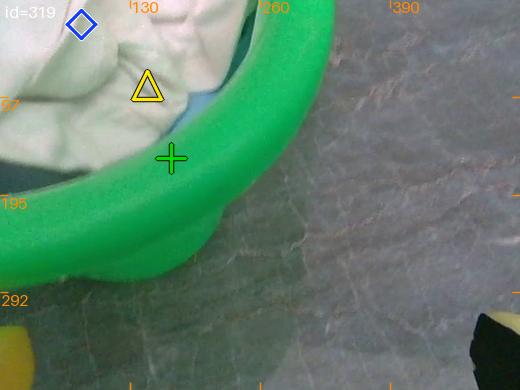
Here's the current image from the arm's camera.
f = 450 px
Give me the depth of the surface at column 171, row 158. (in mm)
Relative to the camera, the surface at column 171, row 158 sits at a depth of 73 mm.
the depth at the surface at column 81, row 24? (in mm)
The depth at the surface at column 81, row 24 is 163 mm.
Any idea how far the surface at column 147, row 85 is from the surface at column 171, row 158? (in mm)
The vector from the surface at column 147, row 85 to the surface at column 171, row 158 has a length of 115 mm.
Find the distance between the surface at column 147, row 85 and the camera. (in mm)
From the viewpoint of this photo, the surface at column 147, row 85 is 178 mm away.
